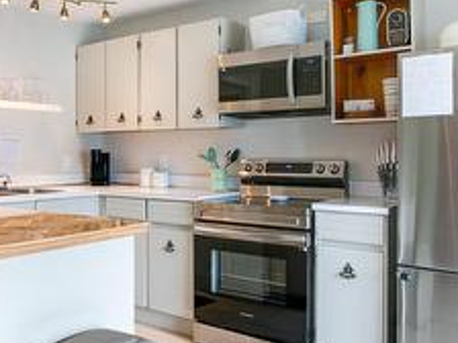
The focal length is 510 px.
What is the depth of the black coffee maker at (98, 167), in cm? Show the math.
Opposite edges: (100, 148), (99, 185)
Physical size ≈ 32.6 cm
Size in pixels = sqrt((100 - 99)^2 + (185 - 148)^2) = 37 px
Depth = focal length * physical size / size in pixels = 510 * 32.6 / 37 = 449.4 cm
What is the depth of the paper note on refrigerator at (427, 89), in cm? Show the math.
Opposite edges: (426, 53), (426, 117)
Physical size ≈ 30.5 cm
Size in pixels = 117 - 53 = 64 px
Depth = focal length * physical size / size in pixels = 510 * 30.5 / 64 = 243.0 cm
